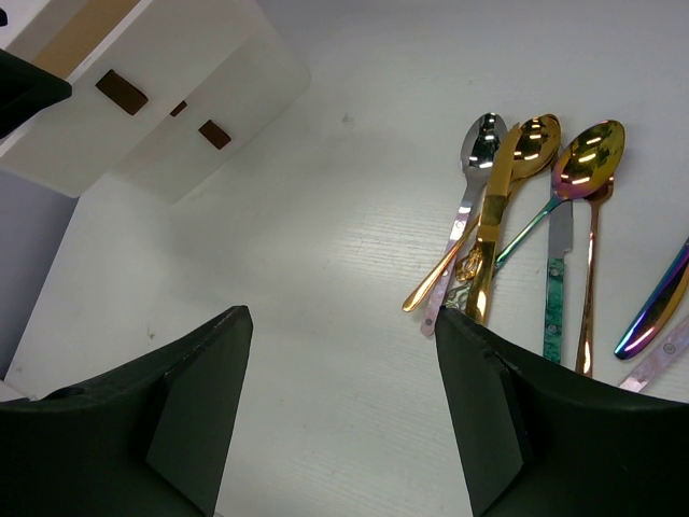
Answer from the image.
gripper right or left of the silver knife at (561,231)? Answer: Left
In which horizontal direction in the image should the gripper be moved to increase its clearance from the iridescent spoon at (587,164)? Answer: Left
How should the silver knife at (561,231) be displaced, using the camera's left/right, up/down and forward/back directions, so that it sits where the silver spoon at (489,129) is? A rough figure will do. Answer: Left 0.05 metres, up 0.09 metres, forward 0.03 metres
